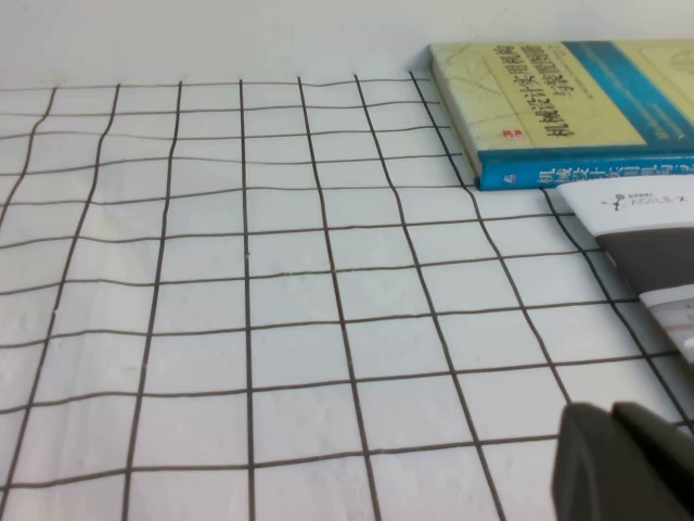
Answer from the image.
Input: Who's farther from the camera here, the point at column 271, row 503 or the point at column 62, row 28? Answer in JSON.
Output: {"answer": "point at column 62, row 28"}
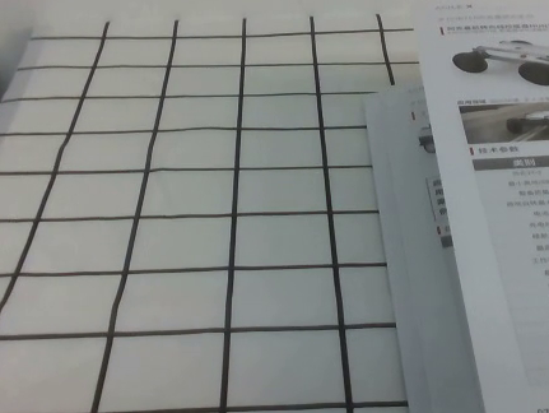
Input: Who's farther from the camera here, the point at column 170, row 176 or the point at column 321, row 78? Answer in JSON.
Output: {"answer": "point at column 321, row 78"}
